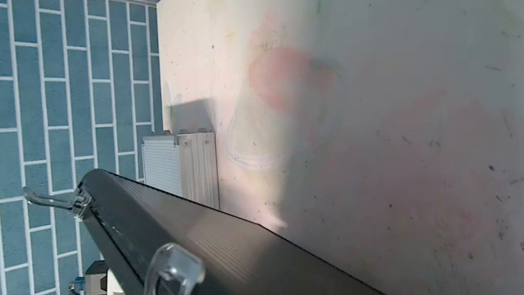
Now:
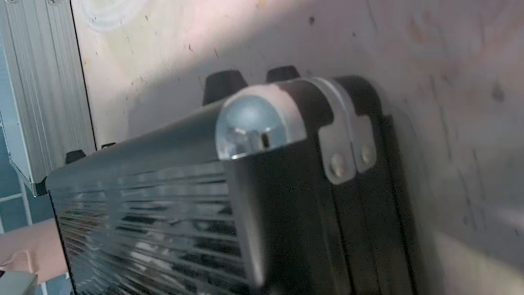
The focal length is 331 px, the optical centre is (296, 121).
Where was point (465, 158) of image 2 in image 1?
[460, 278]
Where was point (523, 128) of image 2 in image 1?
[479, 270]
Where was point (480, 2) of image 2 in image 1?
[460, 221]
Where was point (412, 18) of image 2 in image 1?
[436, 219]
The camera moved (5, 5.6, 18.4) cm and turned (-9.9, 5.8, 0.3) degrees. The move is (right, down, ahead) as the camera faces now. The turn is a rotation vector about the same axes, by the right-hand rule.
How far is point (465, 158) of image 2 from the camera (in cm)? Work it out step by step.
In image 1: (460, 278)
Lens distortion: small, but non-square pixels can throw off triangulation
Depth: about 10.3 cm
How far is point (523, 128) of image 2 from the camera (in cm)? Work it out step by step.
In image 1: (479, 270)
Lens distortion: small, but non-square pixels can throw off triangulation
Depth: about 9.1 cm
